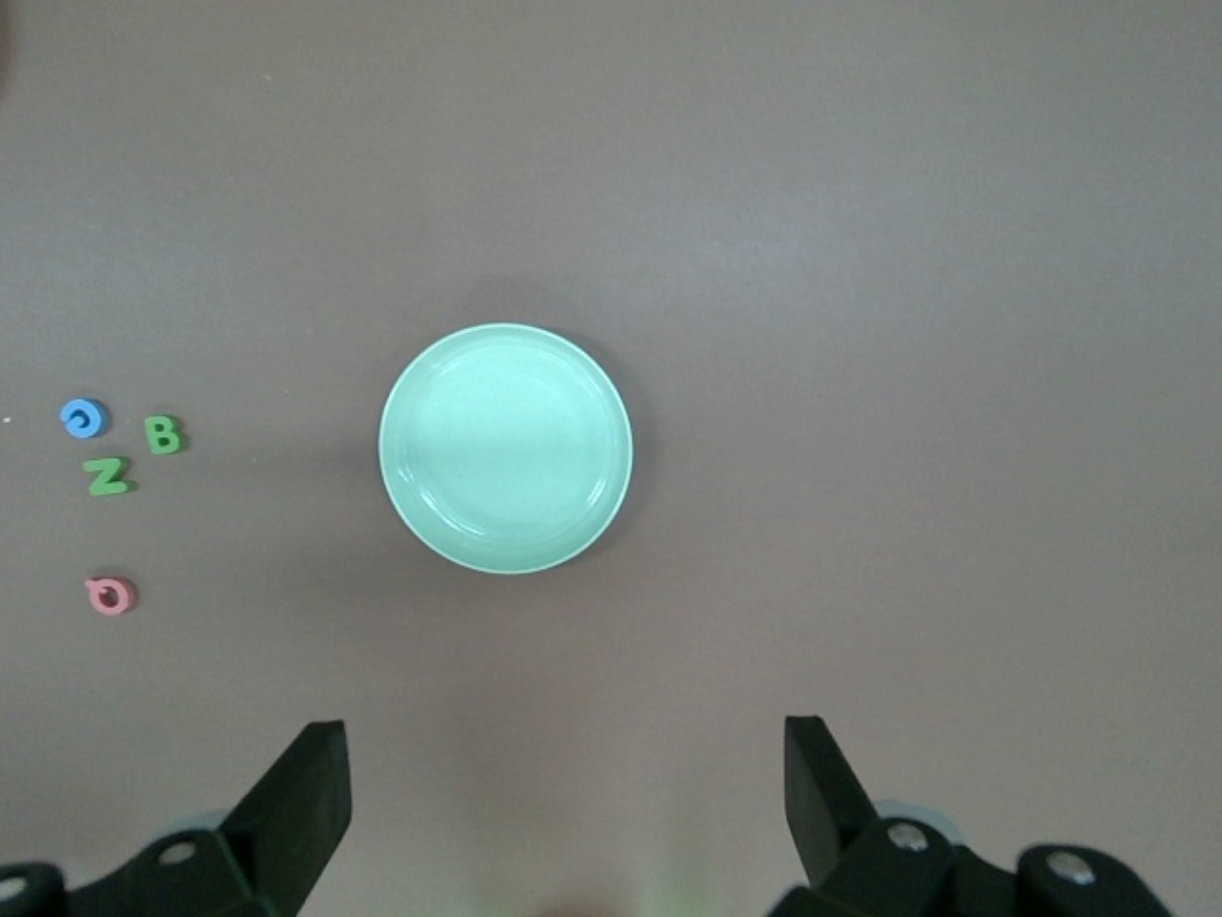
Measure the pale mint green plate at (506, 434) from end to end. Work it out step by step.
True size ≈ 19.7 cm
Edges: (380, 448), (631, 448)
Size in pixels = 631 - 380 = 251 px
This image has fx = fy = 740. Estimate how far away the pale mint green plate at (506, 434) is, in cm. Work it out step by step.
Distance = focal length × true size / size in pixels = 740 × 19.7 / 251 = 58.1 cm
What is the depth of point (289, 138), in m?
0.56
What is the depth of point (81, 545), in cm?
62.2
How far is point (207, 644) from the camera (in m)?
0.64
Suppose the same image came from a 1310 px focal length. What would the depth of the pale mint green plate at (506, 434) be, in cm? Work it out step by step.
Distance = focal length × true size / size in pixels = 1310 × 19.7 / 251 = 102.8 cm
